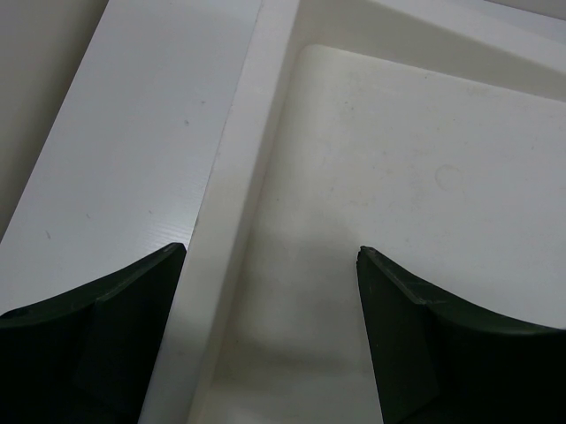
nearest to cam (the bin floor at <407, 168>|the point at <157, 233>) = The bin floor at <407, 168>
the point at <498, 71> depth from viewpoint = 162 millimeters
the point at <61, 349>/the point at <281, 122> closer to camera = The point at <61, 349>
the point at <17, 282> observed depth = 378 millimeters
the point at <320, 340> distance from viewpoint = 143 millimeters
